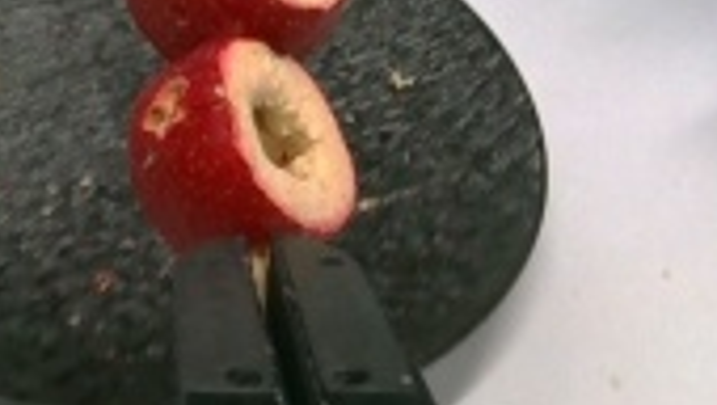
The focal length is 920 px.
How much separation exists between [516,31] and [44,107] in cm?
16.5

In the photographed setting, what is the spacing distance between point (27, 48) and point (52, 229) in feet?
0.212

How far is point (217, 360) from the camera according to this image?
79 millimetres

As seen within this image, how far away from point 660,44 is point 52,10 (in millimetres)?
202

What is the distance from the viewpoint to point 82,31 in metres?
0.242

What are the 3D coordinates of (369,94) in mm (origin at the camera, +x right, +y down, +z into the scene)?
(1, -29, 254)

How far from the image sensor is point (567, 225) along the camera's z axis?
256 mm

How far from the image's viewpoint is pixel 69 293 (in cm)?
17.8

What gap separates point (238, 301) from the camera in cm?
8.9

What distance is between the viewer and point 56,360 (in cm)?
15.9

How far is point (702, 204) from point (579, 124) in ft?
0.131

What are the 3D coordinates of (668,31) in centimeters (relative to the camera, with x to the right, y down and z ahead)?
(10.1, -5.7, 34.2)

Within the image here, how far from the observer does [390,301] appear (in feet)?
0.639

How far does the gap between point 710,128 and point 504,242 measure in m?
0.122

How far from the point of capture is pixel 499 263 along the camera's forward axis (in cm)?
20.5

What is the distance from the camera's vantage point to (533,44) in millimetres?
317

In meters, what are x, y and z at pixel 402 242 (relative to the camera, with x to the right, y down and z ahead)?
(0.009, 0.009, 0.212)

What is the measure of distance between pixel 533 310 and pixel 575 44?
12.3cm
